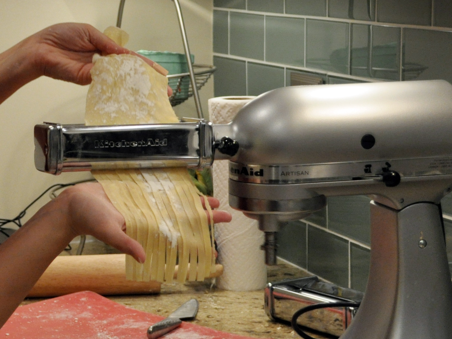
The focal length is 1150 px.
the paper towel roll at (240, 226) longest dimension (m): 0.29
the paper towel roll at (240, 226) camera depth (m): 1.70
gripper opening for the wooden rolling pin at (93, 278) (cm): 6
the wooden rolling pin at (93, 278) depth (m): 1.70
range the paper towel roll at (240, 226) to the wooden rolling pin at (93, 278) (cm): 23
